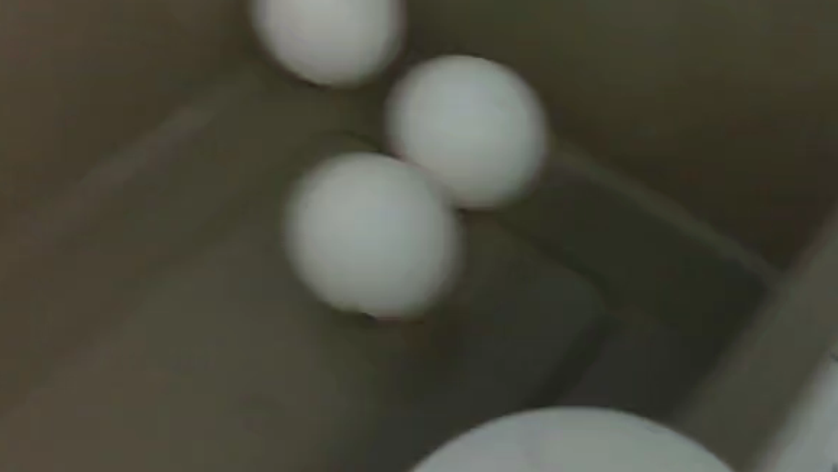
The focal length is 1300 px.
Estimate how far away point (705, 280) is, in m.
0.35
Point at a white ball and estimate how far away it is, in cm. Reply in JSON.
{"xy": [465, 118], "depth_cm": 33.5}
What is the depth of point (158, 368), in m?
0.33
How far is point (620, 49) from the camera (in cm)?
35.5
